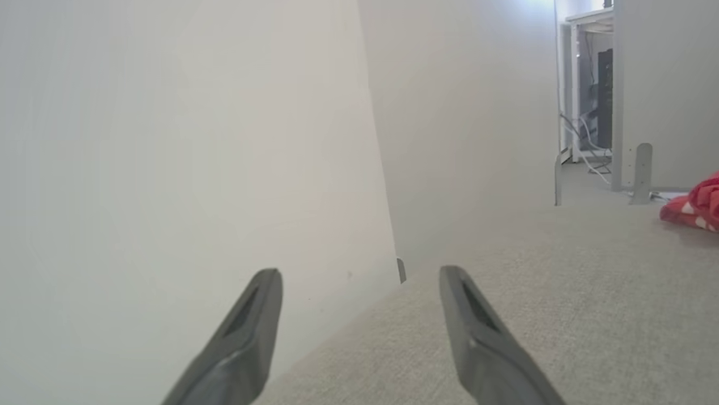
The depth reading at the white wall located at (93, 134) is 0.279 metres.
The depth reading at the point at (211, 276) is 0.348 metres.
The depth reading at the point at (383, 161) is 0.524 metres.
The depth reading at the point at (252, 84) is 0.374 metres.
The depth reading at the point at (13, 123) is 0.245 metres.
